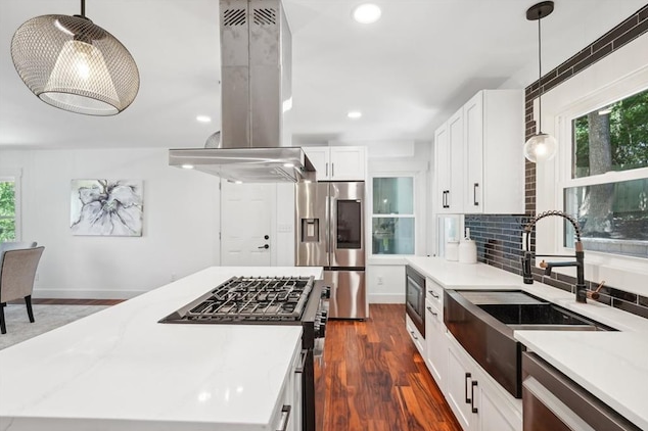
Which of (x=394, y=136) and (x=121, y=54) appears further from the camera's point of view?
(x=394, y=136)

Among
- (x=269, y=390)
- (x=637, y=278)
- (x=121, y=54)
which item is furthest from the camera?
(x=637, y=278)

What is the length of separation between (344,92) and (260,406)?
2.62m

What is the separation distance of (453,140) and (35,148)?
644cm

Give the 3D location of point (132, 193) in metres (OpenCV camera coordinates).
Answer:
(-3.17, -0.36, 5.15)

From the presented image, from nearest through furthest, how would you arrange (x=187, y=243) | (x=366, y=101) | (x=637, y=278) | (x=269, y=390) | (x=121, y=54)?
(x=269, y=390) → (x=121, y=54) → (x=637, y=278) → (x=366, y=101) → (x=187, y=243)

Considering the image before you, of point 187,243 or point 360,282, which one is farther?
point 187,243

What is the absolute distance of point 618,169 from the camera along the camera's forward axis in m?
1.64

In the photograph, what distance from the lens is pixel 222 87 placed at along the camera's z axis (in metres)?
1.68

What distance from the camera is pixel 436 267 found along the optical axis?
275cm

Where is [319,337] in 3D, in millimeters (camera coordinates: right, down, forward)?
(-23, 607, 1545)

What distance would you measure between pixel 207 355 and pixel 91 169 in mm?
5668

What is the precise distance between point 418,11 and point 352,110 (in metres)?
1.63

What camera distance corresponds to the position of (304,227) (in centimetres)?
406

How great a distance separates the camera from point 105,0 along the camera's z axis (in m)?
1.61

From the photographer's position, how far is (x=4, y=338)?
3.59 m

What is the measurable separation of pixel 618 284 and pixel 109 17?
9.90ft

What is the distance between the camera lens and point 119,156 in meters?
5.20

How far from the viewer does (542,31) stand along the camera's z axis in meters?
1.85

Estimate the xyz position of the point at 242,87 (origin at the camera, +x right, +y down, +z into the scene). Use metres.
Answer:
(-0.44, -0.69, 1.67)

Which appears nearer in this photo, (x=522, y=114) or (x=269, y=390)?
(x=269, y=390)

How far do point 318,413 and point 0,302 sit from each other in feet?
14.1

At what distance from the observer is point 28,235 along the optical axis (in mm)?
5278
